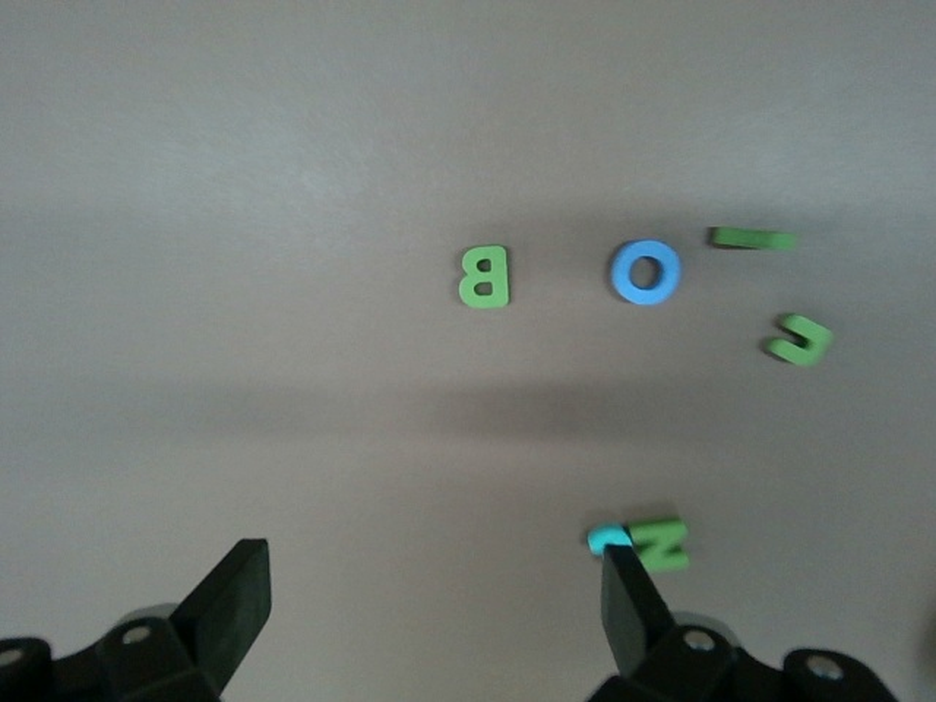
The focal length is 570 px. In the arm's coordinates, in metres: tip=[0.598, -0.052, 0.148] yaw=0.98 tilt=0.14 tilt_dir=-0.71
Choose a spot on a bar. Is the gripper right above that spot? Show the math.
Bar: at (752, 239)
Spot straight below the gripper: (458, 406)
Error right in the picture ≈ 0.145 m
Error up in the picture ≈ 0.090 m
Picture right, in the arm's axes = (cos(yaw), sin(yaw)) = (cos(0.98), sin(0.98)) = (0.557, 0.830)
Picture up, in the arm's axes = (-sin(yaw), cos(yaw)) = (-0.830, 0.557)
Move = error right × picture right + error up × picture up = 0.145 × (0.557, 0.830) + 0.090 × (-0.830, 0.557) = (0.006, 0.170) m
Target = tip + move = (0.598, -0.052) + (0.006, 0.170) = (0.604, 0.118) m
Distance to move = √(0.006² + 0.170²) = 0.170 m
Lined up (within 0.02 m)? 0.170 ≥ 0.02, so no
